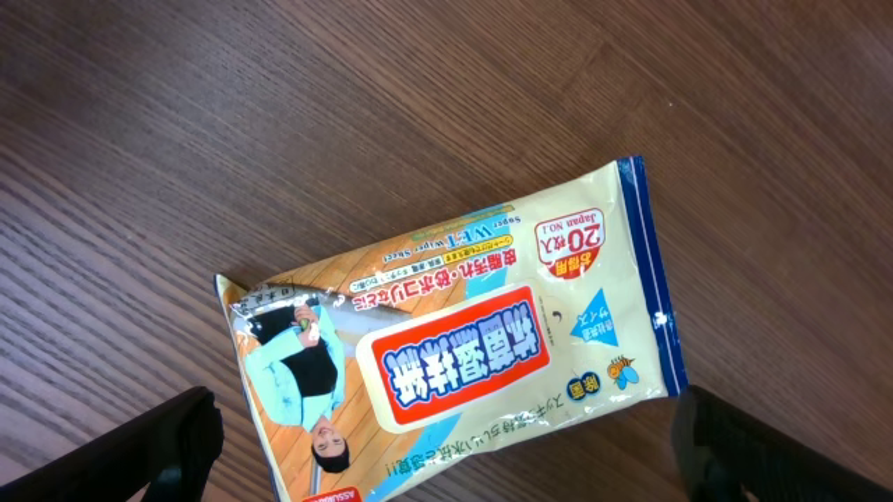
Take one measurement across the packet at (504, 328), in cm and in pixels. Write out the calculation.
True size ≈ 21.7 cm
Edges: (249, 402), (665, 283)
Size in pixels = √((665 - 249)² + (402 - 283)²) = 433 px
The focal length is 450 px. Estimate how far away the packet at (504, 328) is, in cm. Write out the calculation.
Distance from the camera = focal length · true size / size in pixels = 450 · 21.7 / 433 = 22.6 cm
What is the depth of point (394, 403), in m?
0.207
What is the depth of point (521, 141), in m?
0.243
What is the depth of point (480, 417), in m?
0.215
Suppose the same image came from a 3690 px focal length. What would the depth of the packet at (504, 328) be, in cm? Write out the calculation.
Distance from the camera = focal length · true size / size in pixels = 3690 · 21.7 / 433 = 184.9 cm
